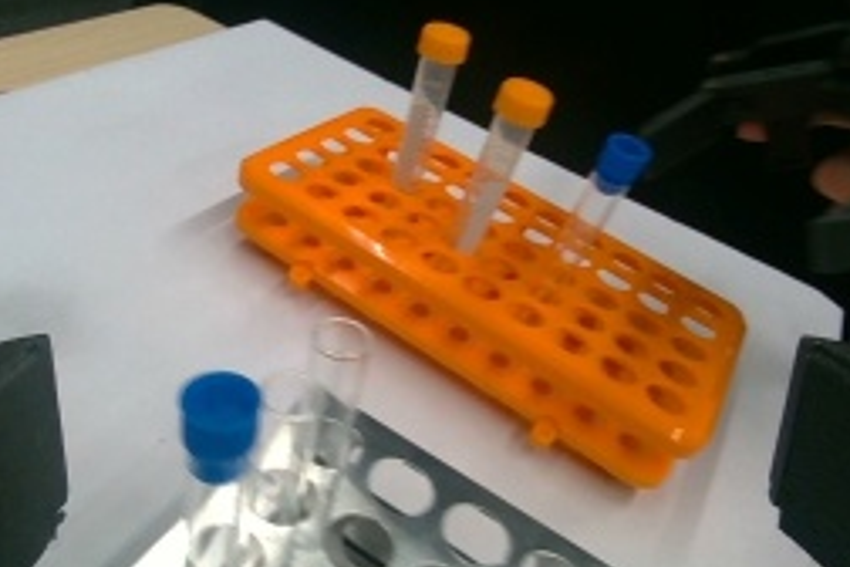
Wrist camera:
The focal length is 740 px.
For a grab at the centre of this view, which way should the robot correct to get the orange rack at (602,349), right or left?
Right.
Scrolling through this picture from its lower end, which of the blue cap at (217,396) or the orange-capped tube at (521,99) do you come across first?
The blue cap.
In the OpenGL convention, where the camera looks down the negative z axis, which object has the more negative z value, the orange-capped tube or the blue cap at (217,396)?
The orange-capped tube.
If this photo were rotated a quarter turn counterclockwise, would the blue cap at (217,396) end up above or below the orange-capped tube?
Below.
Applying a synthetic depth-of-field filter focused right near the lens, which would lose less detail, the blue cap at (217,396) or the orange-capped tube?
The blue cap.
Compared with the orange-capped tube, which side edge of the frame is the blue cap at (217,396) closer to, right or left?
Left.
